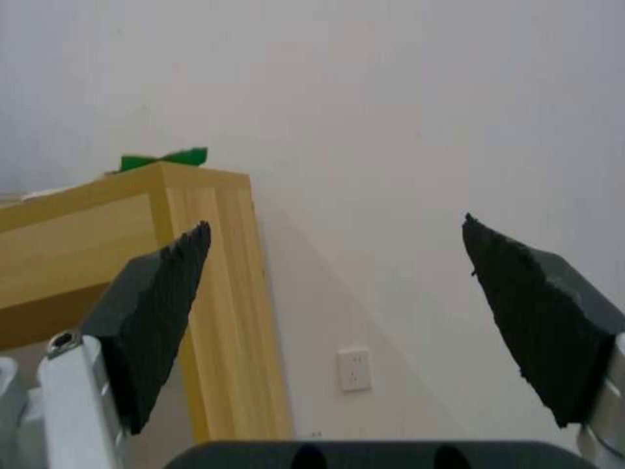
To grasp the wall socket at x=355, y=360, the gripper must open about 0.087 m.
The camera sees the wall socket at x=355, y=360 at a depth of 0.866 m.
